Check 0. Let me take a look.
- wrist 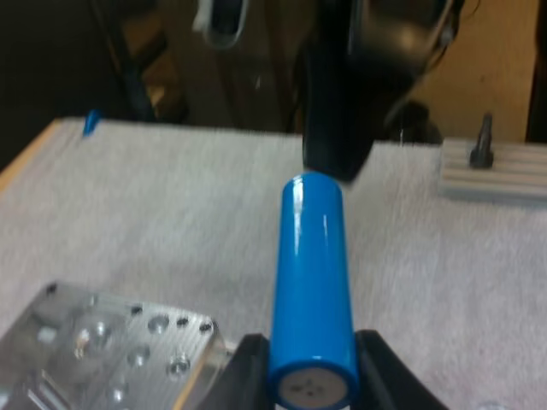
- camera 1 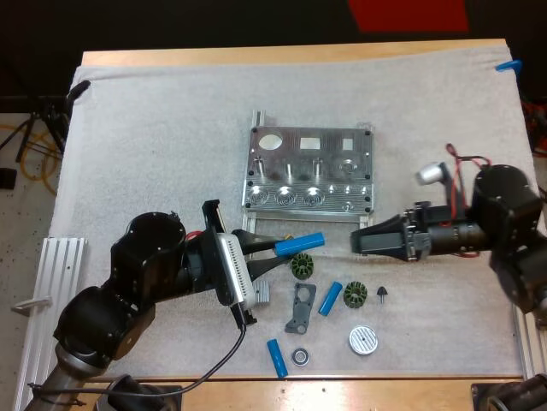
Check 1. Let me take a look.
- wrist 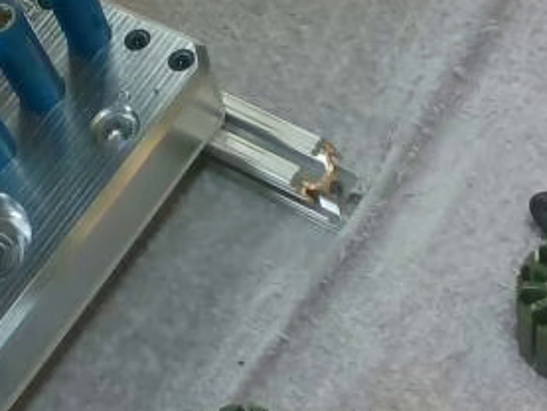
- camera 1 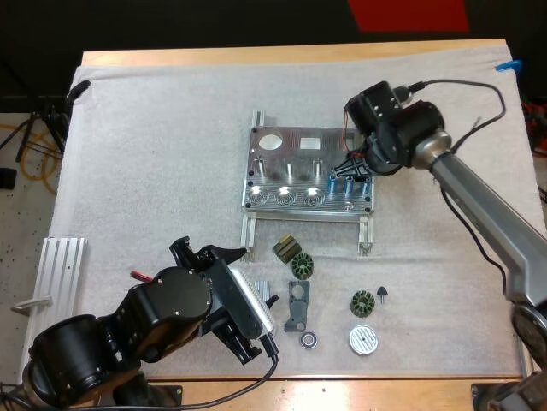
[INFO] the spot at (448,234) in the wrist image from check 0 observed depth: 52.3 centimeters
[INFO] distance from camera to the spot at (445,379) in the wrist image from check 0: 41.2 centimeters
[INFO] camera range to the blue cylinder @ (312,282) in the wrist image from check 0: 9.0 centimeters
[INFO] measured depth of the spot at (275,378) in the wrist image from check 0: 8.0 centimeters
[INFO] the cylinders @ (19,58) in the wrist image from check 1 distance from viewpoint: 41.9 centimeters
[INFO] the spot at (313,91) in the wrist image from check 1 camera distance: 49.3 centimeters
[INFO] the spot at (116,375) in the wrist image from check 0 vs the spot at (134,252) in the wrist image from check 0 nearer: the spot at (116,375) in the wrist image from check 0
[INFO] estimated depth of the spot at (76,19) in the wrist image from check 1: 43.6 centimeters
